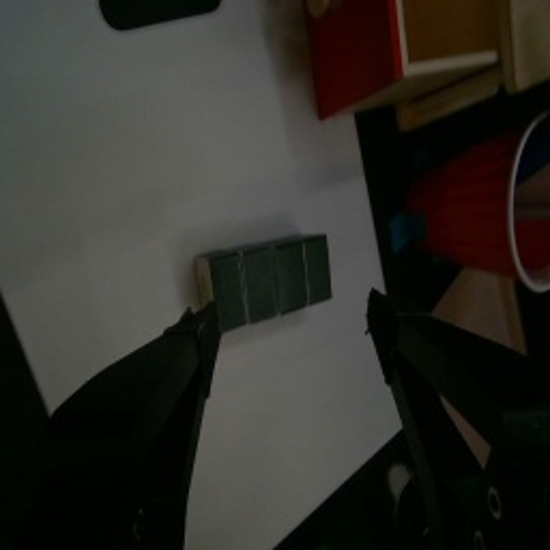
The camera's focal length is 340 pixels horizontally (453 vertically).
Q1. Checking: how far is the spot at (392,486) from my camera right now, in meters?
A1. It's about 0.345 meters away.

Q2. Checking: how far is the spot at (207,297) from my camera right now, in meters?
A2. It's about 0.247 meters away.

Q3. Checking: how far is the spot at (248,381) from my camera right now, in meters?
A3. It's about 0.288 meters away.

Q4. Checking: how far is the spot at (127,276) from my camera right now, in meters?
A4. It's about 0.252 meters away.

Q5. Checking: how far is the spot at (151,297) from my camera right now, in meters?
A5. It's about 0.258 meters away.

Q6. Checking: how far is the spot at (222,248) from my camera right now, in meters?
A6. It's about 0.272 meters away.

